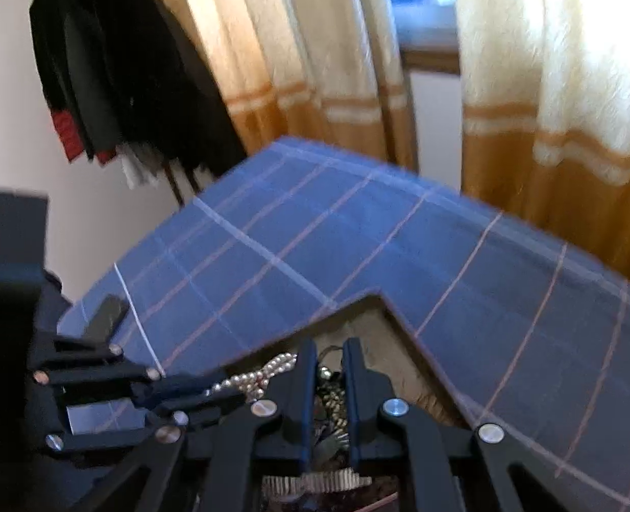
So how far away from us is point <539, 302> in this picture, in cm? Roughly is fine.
24 cm.

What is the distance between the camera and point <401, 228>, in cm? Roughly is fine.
34 cm.

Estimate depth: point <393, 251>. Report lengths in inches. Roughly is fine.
13 in.

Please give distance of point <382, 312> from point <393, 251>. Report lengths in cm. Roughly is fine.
8 cm.

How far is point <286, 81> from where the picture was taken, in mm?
850 mm.

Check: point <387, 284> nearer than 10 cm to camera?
No.

